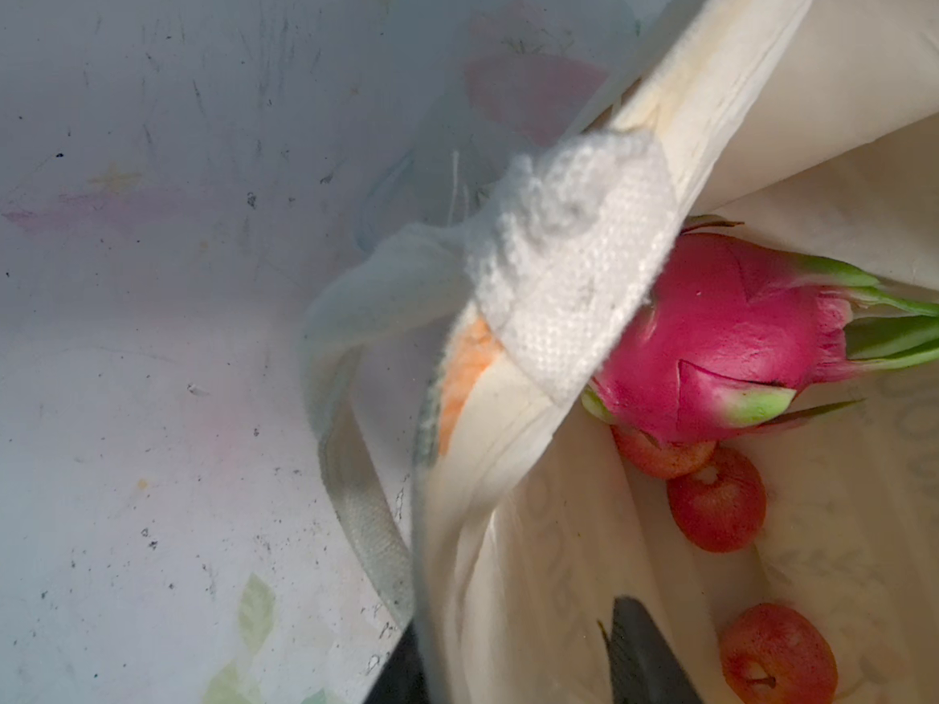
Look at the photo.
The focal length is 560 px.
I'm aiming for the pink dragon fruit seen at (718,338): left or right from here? right
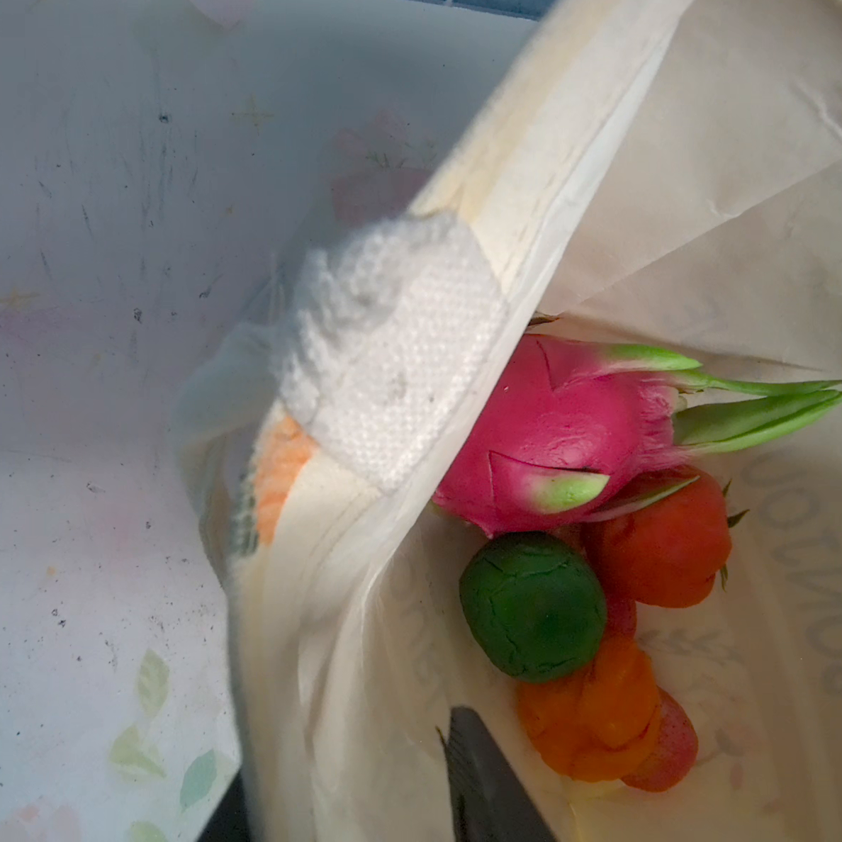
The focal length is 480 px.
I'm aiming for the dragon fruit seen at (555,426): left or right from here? right
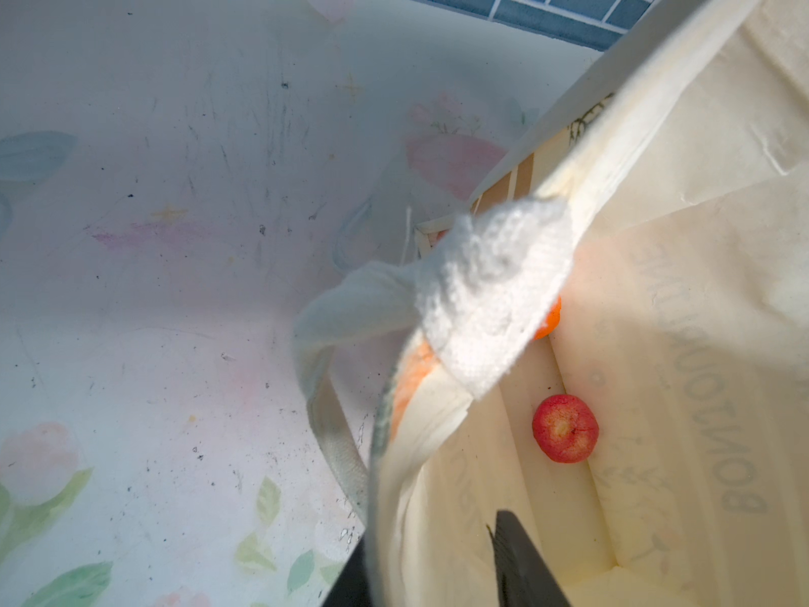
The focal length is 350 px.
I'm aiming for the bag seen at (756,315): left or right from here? right
